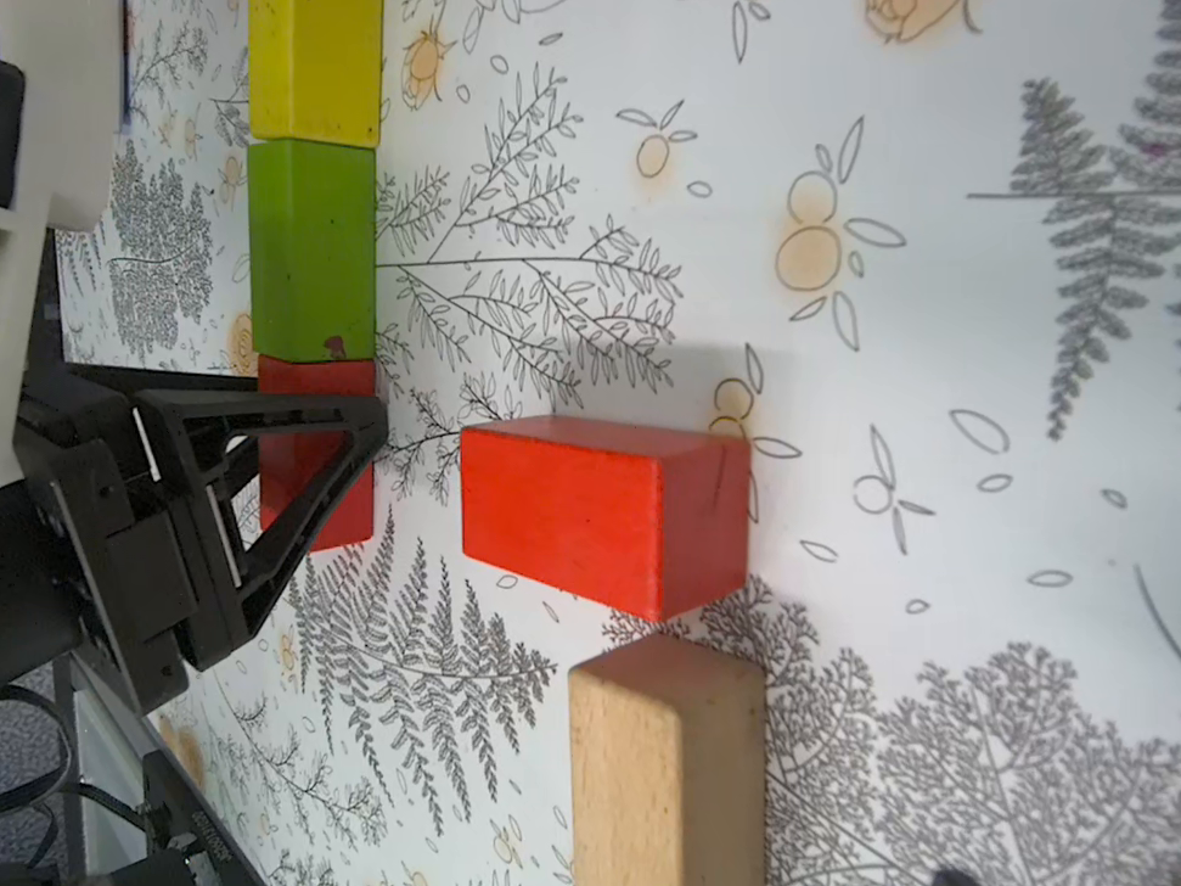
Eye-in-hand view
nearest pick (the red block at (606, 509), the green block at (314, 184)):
red block
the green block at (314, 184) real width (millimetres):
38
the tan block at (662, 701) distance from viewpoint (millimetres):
153
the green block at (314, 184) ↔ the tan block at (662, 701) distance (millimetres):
172
